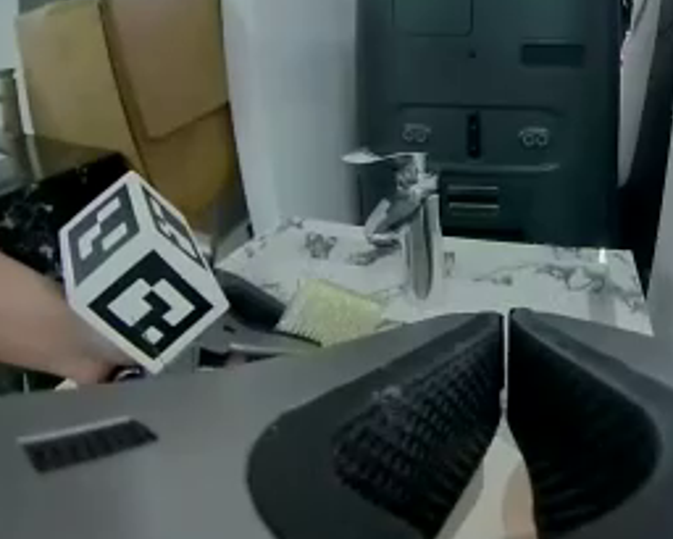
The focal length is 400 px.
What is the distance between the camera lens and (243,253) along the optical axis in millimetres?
511

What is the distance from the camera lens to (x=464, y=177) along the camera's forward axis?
2.442ft

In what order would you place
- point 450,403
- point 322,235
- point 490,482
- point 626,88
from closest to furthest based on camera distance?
point 450,403 < point 490,482 < point 322,235 < point 626,88

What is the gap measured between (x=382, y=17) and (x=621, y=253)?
1.987 feet

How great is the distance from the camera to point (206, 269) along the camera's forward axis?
0.275m

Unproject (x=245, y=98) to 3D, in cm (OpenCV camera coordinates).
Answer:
(-20.9, -34.0, 83.0)

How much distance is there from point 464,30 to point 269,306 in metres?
0.559

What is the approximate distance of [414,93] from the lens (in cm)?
70.5

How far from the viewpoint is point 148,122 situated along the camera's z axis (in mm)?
732

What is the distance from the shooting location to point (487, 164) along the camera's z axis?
708 mm

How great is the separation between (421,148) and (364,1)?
0.327 meters

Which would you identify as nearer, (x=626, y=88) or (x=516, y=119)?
(x=516, y=119)

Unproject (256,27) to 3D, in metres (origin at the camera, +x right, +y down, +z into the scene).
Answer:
(-0.193, -0.457, 0.735)

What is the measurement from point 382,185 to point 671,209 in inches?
23.18

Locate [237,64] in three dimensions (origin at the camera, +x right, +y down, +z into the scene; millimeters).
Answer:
(-231, -402, 798)

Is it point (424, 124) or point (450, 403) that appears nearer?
point (450, 403)

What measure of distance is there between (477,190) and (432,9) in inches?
14.46

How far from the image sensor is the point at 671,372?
0.217 ft

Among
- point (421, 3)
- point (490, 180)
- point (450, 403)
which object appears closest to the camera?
point (450, 403)

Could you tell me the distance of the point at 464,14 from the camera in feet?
1.885

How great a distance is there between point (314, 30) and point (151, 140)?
1.446 ft

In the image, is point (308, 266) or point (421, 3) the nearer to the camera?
point (308, 266)

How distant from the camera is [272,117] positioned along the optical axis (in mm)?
856
